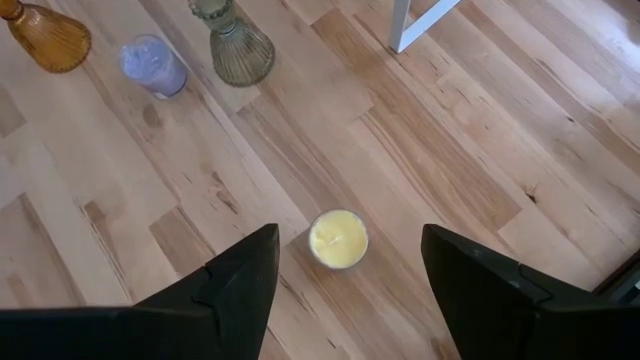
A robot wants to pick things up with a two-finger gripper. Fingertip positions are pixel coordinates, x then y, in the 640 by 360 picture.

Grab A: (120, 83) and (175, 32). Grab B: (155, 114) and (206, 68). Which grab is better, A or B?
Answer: A

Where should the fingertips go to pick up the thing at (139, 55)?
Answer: [[137, 96], [184, 50]]

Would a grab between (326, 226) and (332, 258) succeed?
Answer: No

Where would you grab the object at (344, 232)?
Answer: [[319, 273], [358, 206]]

